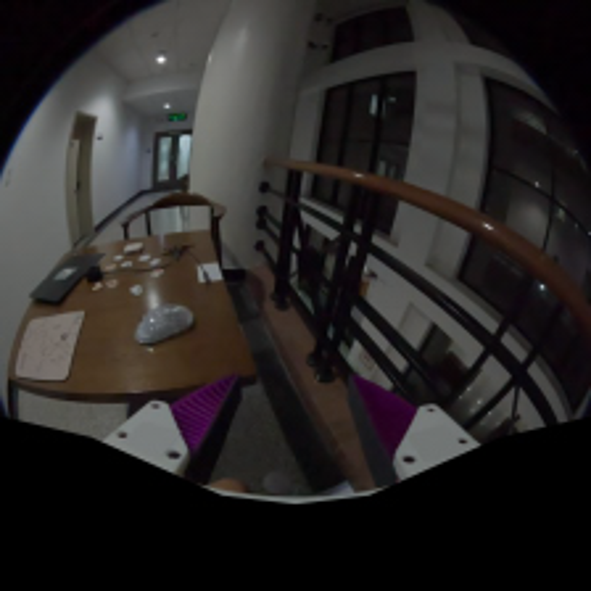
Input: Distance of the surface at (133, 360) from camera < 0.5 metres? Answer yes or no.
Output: yes
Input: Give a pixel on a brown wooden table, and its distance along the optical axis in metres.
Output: (106, 357), 0.29 metres
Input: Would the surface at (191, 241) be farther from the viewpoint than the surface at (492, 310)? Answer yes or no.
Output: no
